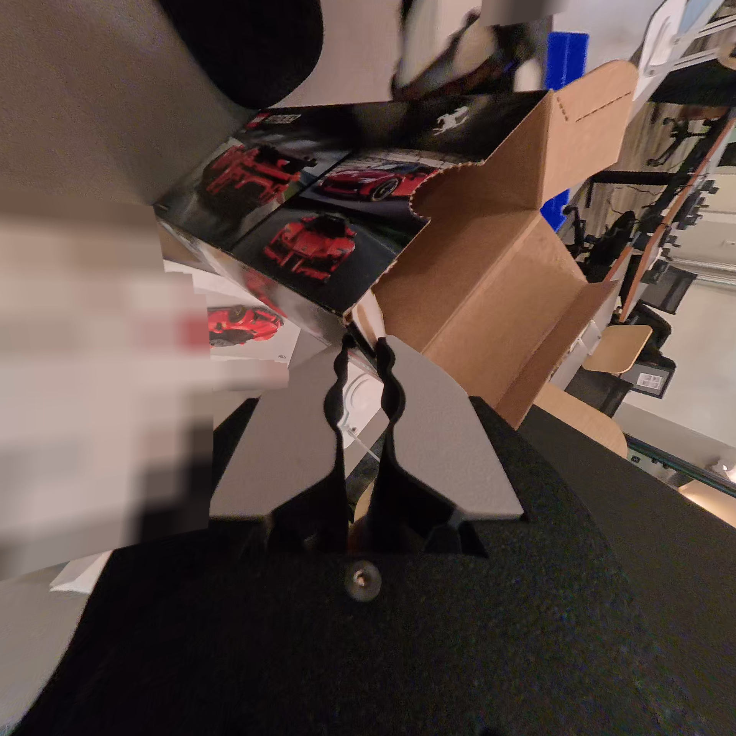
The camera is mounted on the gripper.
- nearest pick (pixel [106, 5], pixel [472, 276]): pixel [472, 276]
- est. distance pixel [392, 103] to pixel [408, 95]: 1.2 centimeters
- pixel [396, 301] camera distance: 17.9 centimeters
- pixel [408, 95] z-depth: 17.6 centimeters
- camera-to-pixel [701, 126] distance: 353.6 centimeters
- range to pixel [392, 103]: 18.4 centimeters
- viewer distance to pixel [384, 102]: 18.8 centimeters
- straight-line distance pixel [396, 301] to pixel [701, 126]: 575.6 centimeters
